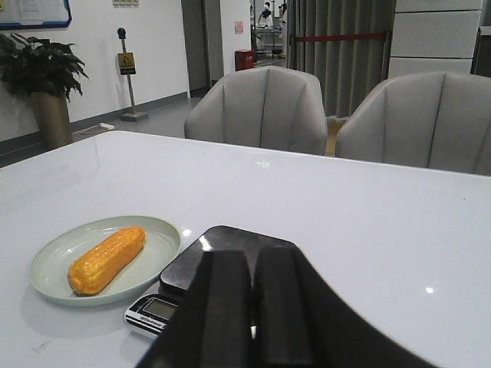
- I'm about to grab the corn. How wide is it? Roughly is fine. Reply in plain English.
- About 45 mm across.
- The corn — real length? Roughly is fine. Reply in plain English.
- About 125 mm.
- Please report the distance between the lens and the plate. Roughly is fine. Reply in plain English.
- Around 521 mm.
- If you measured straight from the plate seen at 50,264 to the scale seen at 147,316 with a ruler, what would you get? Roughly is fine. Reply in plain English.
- That's roughly 199 mm.
